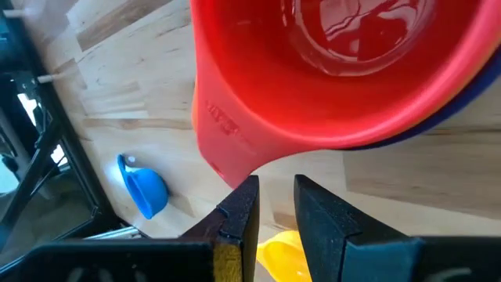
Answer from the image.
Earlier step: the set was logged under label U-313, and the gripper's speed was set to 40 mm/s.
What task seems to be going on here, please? Gathering or nesting cups
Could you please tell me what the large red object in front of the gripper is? It is a red cup with a handle, which looks like a measuring cup.
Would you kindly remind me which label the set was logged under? Label U-313
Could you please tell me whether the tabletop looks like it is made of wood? Yes, the tabletop looks like light-coloured wood.
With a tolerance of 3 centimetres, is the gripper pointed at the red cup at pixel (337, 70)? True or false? false
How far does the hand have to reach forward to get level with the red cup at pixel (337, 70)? 1.5 centimetres
